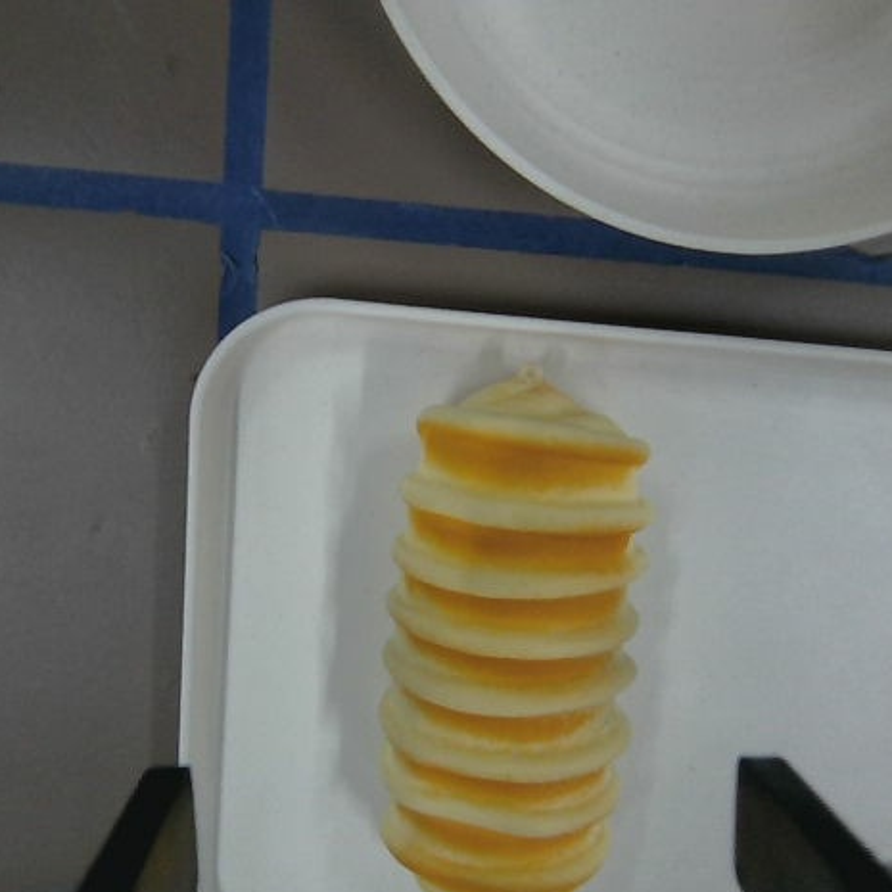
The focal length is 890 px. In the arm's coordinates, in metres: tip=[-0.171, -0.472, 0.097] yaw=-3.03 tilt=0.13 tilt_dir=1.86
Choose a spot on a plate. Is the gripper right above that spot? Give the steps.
Plate: at (727, 125)
Going straight down, the gripper lands at: (438, 647)
Gap right in the image ~ 0.073 m
Gap up in the image ~ 0.122 m
Image right, in the arm's axes = (cos(yaw), sin(yaw)) = (cos(-3.03), sin(-3.03)) = (-0.994, -0.111)
Image up, in the arm's axes = (-sin(yaw), cos(yaw)) = (0.111, -0.994)
Move = gap right * image right + gap up * image up = 0.073 * (-0.994, -0.111) + 0.122 * (0.111, -0.994) = (-0.059, -0.129) m
Goal = tip + move = (-0.171, -0.472) + (-0.059, -0.129) = (-0.230, -0.601) m
Distance to move = sqrt((-0.059)**2 + (-0.129)**2) = 0.142 m
Lined up (within 0.02 m)? 0.142 >= 0.02, so no
